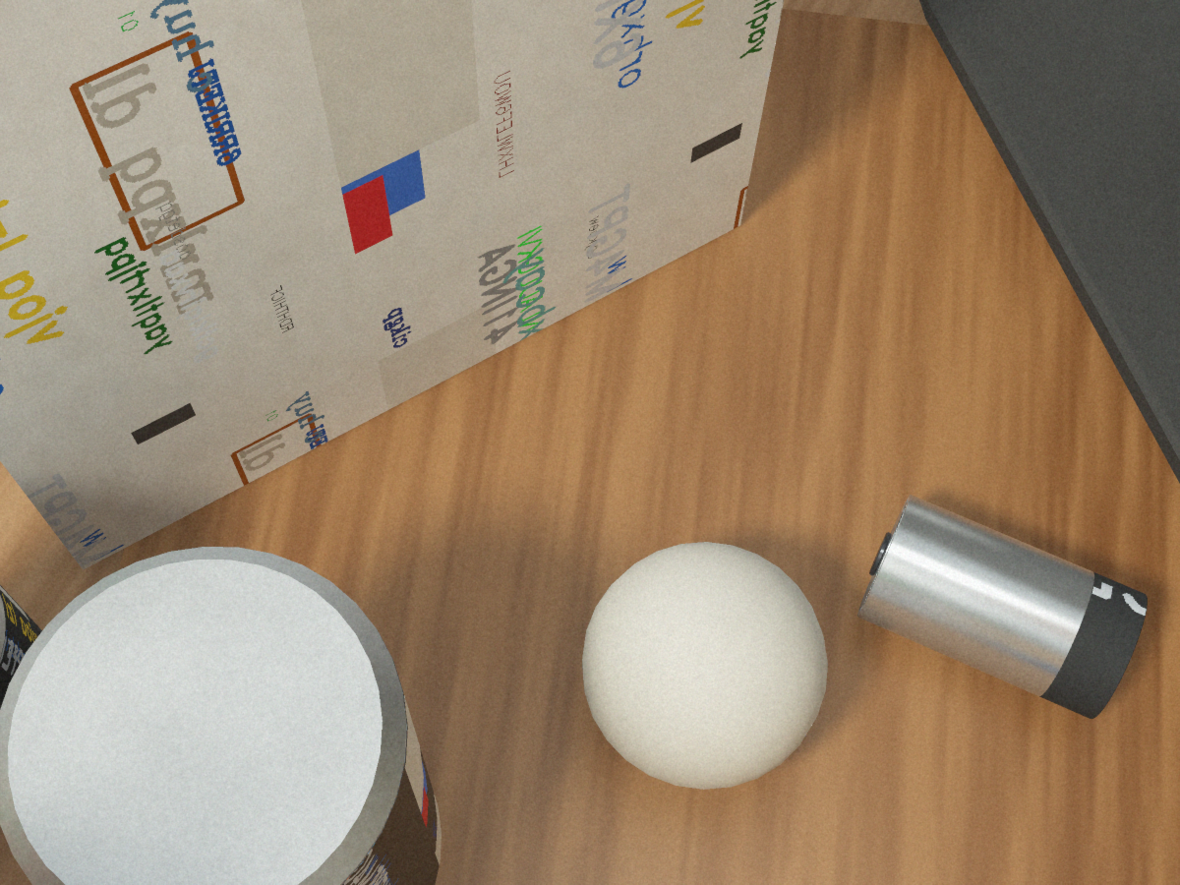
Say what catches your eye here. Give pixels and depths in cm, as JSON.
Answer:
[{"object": "battery", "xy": [1004, 607], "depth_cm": 39.3}]

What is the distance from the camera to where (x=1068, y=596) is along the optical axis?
0.39 m

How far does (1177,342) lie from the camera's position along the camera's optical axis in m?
0.45

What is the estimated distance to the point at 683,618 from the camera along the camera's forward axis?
1.197 feet

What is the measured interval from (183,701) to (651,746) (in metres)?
0.11

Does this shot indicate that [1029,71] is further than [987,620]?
Yes

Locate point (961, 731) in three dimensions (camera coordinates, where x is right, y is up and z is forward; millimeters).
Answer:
(91, -71, 413)

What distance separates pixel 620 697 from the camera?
36.9cm

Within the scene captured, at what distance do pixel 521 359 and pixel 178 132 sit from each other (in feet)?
0.54

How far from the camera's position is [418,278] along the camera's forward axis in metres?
0.40

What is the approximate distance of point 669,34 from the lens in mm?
367

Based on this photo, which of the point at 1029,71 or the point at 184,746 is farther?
the point at 1029,71

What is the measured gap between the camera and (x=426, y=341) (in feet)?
1.39

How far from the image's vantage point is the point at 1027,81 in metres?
0.48

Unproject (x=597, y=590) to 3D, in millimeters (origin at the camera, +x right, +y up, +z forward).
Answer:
(2, -38, 426)

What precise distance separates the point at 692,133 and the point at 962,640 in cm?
13.9

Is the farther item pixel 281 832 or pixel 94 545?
pixel 94 545

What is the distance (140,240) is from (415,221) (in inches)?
2.75
